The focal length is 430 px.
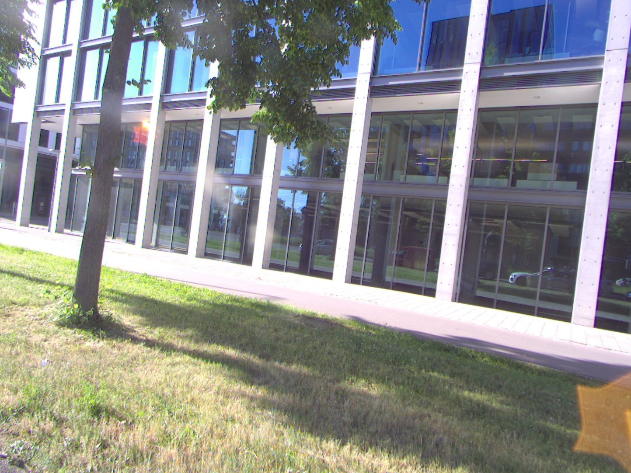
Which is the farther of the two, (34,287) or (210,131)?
(210,131)

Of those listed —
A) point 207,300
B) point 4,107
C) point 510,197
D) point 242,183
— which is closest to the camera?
point 207,300

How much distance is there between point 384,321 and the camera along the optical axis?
9197 millimetres

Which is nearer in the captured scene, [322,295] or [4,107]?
[322,295]

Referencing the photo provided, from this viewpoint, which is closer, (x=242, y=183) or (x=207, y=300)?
(x=207, y=300)

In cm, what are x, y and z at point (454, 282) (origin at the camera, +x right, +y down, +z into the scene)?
(441, 139, 1364)

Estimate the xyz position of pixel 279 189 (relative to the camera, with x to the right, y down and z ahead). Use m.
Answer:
(-1.51, -1.86, 17.80)

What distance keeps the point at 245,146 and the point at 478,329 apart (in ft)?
49.6

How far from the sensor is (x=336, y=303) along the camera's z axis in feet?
35.4

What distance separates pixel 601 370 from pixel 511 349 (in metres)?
1.36

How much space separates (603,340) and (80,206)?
31.3 meters

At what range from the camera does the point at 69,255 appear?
1479 centimetres

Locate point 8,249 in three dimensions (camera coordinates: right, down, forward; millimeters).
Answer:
(-10001, 408, 13946)

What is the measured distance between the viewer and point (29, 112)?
90.2 feet

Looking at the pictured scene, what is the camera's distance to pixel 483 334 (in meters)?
9.02

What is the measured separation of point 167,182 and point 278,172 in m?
8.84

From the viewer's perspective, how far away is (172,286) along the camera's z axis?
1061cm

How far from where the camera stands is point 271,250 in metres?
17.7

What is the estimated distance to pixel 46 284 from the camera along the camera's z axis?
7786 millimetres

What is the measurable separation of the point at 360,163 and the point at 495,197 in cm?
472

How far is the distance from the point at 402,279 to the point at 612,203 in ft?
35.8

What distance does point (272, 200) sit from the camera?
57.3ft

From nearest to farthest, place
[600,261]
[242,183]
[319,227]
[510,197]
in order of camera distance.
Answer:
1. [600,261]
2. [510,197]
3. [319,227]
4. [242,183]
